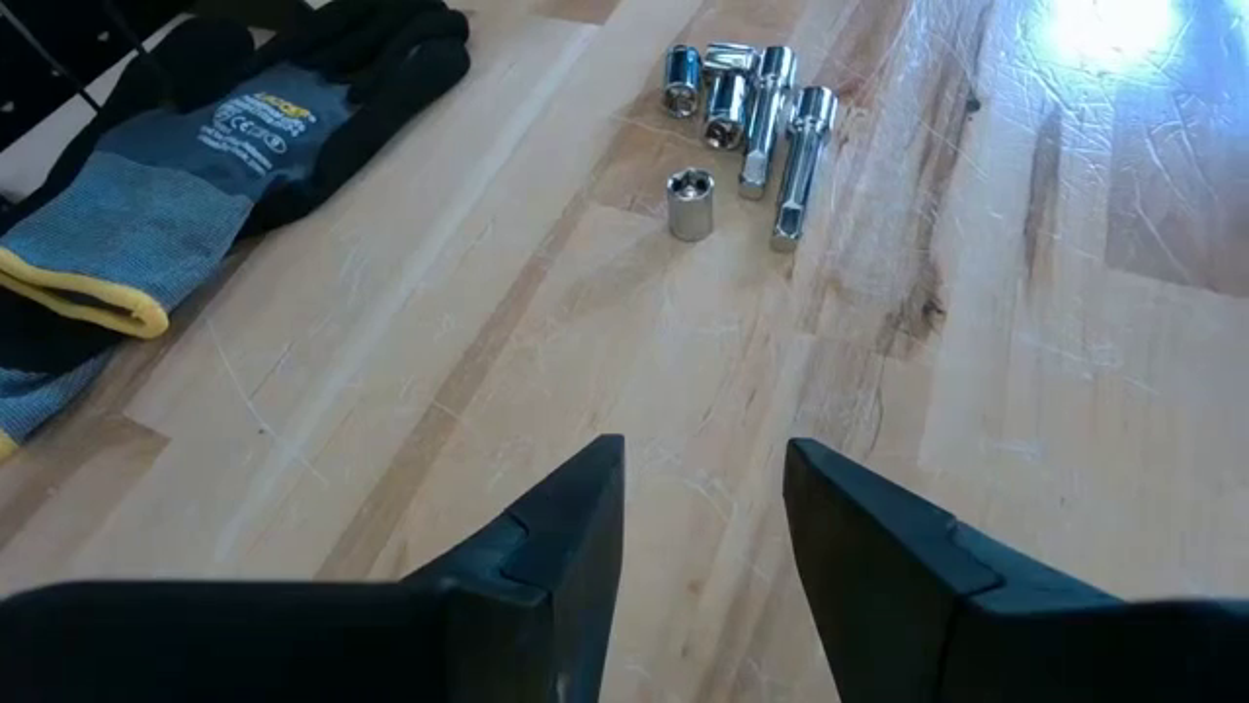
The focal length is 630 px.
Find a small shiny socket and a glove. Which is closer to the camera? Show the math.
Small shiny socket: pixel (691, 184), depth ≈ 22.2 cm
Glove: pixel (266, 149), depth ≈ 24.9 cm
Depths: 22.2 < 24.9
Answer: small shiny socket
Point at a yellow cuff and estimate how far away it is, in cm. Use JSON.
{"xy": [137, 319], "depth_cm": 21.3}
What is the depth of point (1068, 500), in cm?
17.0
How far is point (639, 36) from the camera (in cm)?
29.8
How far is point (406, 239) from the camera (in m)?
0.243
